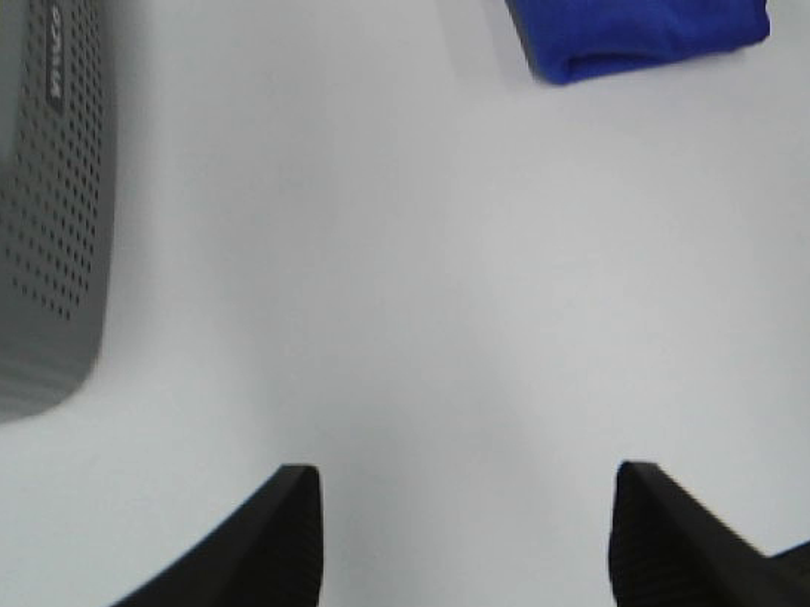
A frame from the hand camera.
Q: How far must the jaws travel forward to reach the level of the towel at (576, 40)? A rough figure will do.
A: The towel at (576, 40) is 38 cm ahead.
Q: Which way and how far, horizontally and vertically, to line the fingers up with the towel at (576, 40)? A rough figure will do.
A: Adjust 7 cm right and 7 cm up.
